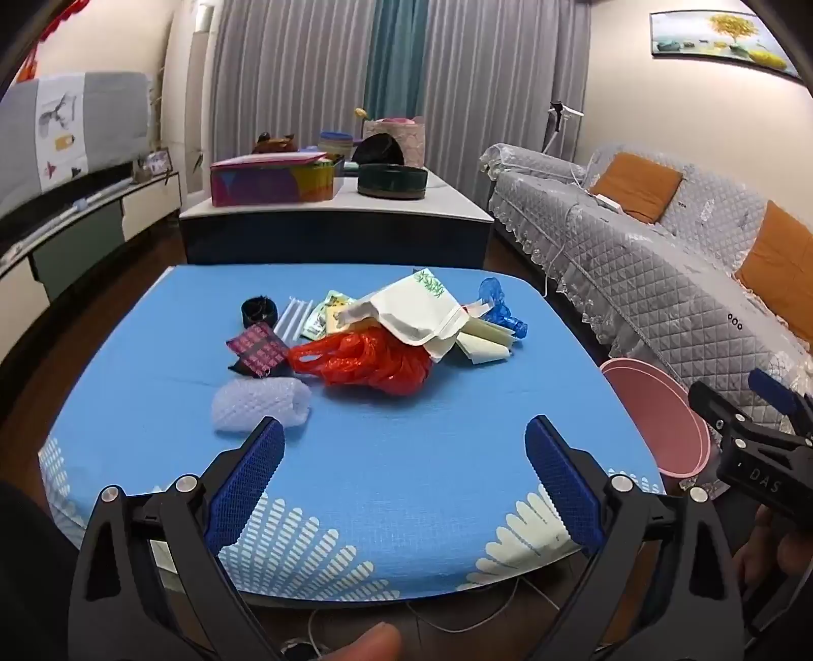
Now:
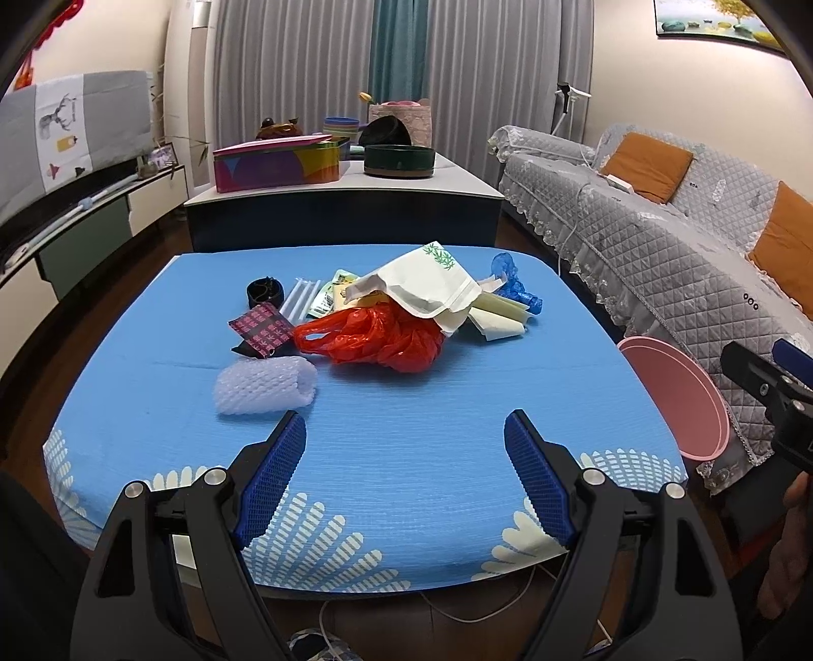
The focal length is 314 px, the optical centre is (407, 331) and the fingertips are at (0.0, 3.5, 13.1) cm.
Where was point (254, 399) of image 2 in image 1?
[251, 417]
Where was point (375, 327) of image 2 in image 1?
[367, 352]
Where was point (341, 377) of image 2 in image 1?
[334, 398]
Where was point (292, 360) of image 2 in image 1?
[287, 382]
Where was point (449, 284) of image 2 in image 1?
[438, 312]
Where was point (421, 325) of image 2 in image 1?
[411, 351]
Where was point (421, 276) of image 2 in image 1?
[412, 304]
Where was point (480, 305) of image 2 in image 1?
[467, 330]
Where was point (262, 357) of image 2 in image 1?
[258, 376]
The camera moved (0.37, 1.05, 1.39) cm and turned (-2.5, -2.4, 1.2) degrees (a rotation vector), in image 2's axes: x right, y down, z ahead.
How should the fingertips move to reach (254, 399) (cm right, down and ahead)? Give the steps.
Same point in image 1: (251, 417)
Lens distortion: too large to triangulate
Estimated depth ≈ 22.5 cm
Right of the camera ≈ -12.2 cm
Down from the camera ≈ 5.4 cm
Offset = (right, down, depth) - fingertips = (-12.2, 5.4, 22.5) - (0.0, 3.5, 13.1) = (-12.2, 1.9, 9.4) cm
If I closed now, would that point be between the fingertips? no
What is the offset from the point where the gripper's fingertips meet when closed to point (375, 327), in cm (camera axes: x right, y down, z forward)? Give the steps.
Same point in image 1: (367, 352)
Lens distortion: small
Corrected for the turn = (367, 352) rotated by (2.5, 2.4, -1.2) degrees = (381, 339)
Disparity in y = 339 - 327 = 12 px
Pixels from centre = 339 - 331 = 8 px
Depth = (focal length · move down - pixels from centre · move ahead) / disparity = (314 · 1.05 - 8 · 1.39) / 12 = (329.7 - 11.12) / 12 = 318.58 / 12 = 26.5 cm
Right of the camera = (x - centre x) · depth / focal length = (375 - 407) · 26.5 / 314 = -2.7 cm
Down from the camera = (y - centre y) · depth / focal length = (327 - 331) · 26.5 / 314 = -0.3 cm
Offset = (right, down, depth) - fingertips = (-2.7, -0.3, 26.5) - (0.0, 3.5, 13.1) = (-2.7, -3.8, 13.4) cm
If I closed now, would that point be between the fingertips? no
